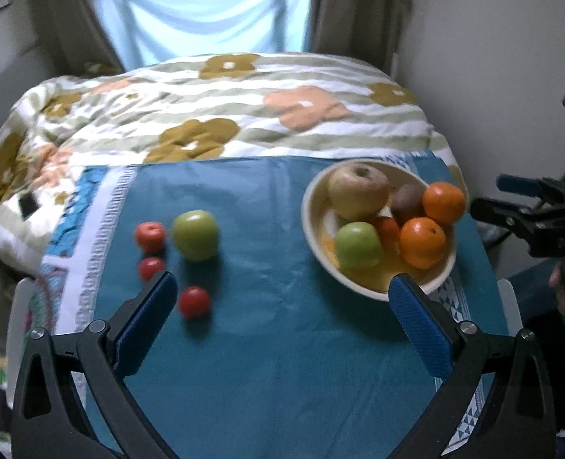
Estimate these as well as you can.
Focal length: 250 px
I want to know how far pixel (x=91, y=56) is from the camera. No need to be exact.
936 mm
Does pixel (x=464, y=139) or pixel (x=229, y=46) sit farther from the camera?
Pixel (x=229, y=46)
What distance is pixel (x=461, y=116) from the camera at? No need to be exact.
734 mm
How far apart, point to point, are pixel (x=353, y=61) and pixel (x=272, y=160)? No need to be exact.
1059 mm
